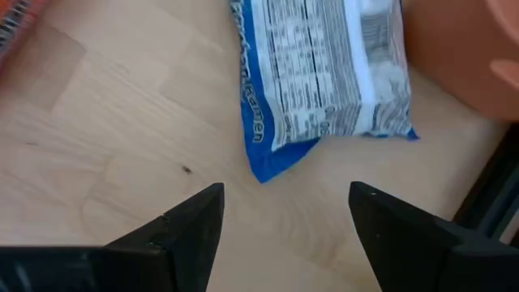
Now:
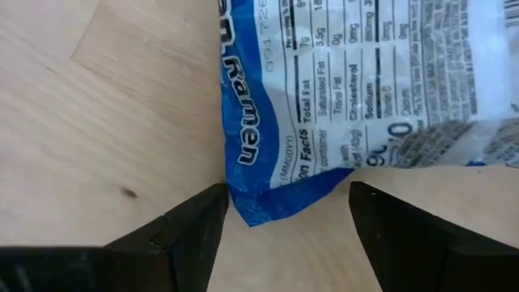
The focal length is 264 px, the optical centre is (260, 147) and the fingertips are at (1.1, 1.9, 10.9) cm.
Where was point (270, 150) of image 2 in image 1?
[270, 131]
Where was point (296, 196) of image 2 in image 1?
[286, 158]
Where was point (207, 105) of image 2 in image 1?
[233, 117]
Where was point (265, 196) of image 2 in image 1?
[269, 159]
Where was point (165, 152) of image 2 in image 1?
[209, 144]
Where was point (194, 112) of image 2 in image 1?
[226, 121]
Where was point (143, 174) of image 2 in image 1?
[195, 158]
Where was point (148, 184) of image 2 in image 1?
[198, 163]
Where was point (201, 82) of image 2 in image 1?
[230, 103]
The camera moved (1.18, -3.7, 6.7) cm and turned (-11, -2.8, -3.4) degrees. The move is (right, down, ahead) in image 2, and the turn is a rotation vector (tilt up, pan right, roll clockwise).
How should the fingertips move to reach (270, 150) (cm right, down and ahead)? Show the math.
Match in image 1: (270, 131)
Lens distortion: small
Corrected for the turn = (270, 131) rotated by (11, 2.8, 3.4) degrees = (286, 80)
Shift in y = 80 - 150 = -70 px
Pixels from centre = 80 - 147 = -67 px
Depth = (focal length * move down - pixels from centre * move ahead) / shift = (264 * (-3.7) - (-67) * 6.7) / (-70) = (-976.8 - (-448.9)) / (-70) = -527.9 / (-70) = 7.5 cm
Right of the camera = (x - centre x) * depth / focal length = (270 - 260) * 7.5 / 264 = 0.3 cm
Down from the camera = (y - centre y) * depth / focal length = (150 - 147) * 7.5 / 264 = 0.1 cm
From the fingertips = (right, down, depth) - fingertips = (0.3, 0.1, 7.5) - (1.1, 1.9, 10.9) = (-0.8, -1.8, -3.4) cm
Between the fingers? no
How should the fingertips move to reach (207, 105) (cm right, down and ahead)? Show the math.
Match in image 1: (233, 117)
Lens distortion: small
Corrected for the turn = (233, 117) rotated by (11, 2.8, 3.4) degrees = (249, 63)
Shift in x = 249 - 207 = 42 px
Pixels from centre = 249 - 260 = -11 px
Depth = (focal length * move right - pixels from centre * move ahead) / shift = (264 * 1.18 - (-11) * 6.7) / 42 = (311.52 - (-73.7)) / 42 = 385.22 / 42 = 9.2 cm
Right of the camera = (x - centre x) * depth / focal length = (207 - 260) * 9.2 / 264 = -1.8 cm
Down from the camera = (y - centre y) * depth / focal length = (105 - 147) * 9.2 / 264 = -1.5 cm
From the fingertips = (right, down, depth) - fingertips = (-1.8, -1.5, 9.2) - (1.1, 1.9, 10.9) = (-2.9, -3.4, -1.7) cm
Between the fingers? no
